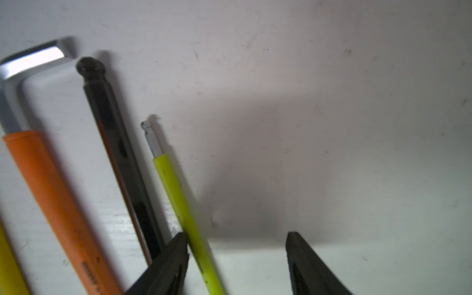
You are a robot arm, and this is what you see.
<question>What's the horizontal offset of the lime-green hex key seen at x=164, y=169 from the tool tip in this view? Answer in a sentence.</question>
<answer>The lateral shift required before the jaws line up with the lime-green hex key seen at x=164, y=169 is 40 mm to the left.</answer>
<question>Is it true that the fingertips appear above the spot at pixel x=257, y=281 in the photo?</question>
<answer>Yes.</answer>
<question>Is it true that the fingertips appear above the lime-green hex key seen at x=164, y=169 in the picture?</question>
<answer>No.</answer>
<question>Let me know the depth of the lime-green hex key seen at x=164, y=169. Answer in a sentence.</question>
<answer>The distance from the camera to the lime-green hex key seen at x=164, y=169 is 92 mm.</answer>
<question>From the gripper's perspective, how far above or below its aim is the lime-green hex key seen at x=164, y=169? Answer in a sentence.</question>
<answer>In the wrist camera image, the vertical offset of the lime-green hex key seen at x=164, y=169 from the gripper's pointing line is 36 mm up.</answer>
